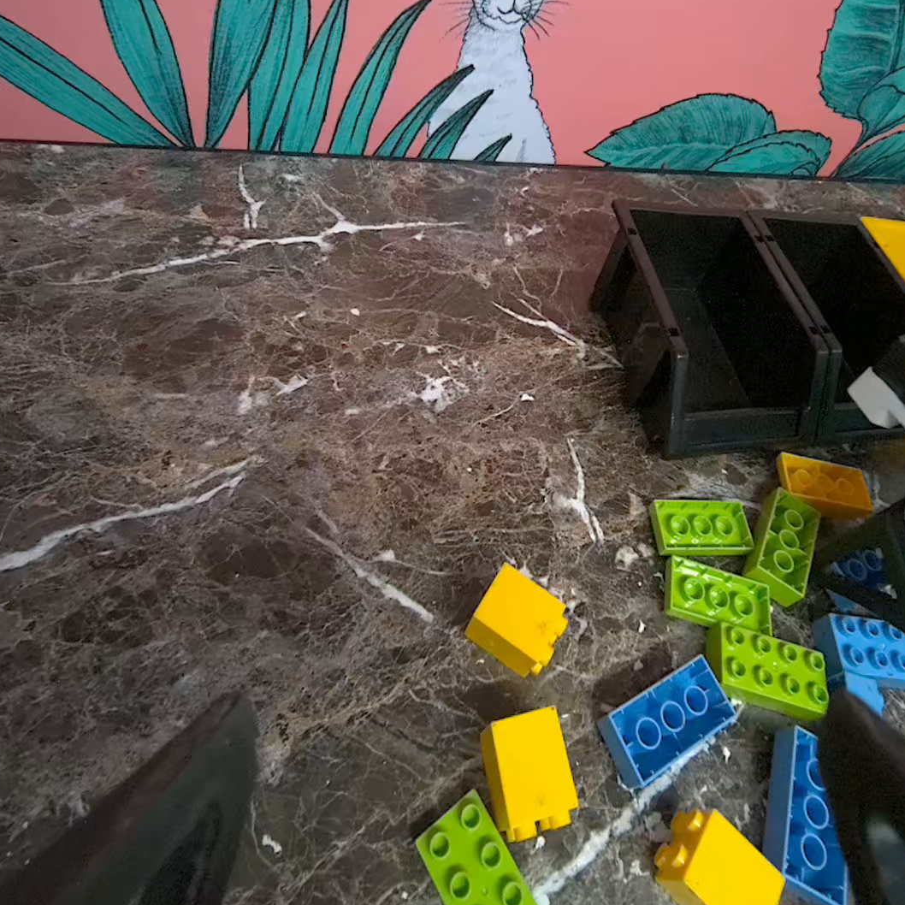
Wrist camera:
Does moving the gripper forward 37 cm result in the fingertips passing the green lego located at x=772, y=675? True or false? true
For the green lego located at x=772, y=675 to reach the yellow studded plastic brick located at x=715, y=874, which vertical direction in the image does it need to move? down
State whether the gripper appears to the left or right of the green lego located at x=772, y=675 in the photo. left
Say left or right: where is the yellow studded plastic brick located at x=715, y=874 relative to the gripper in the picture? right
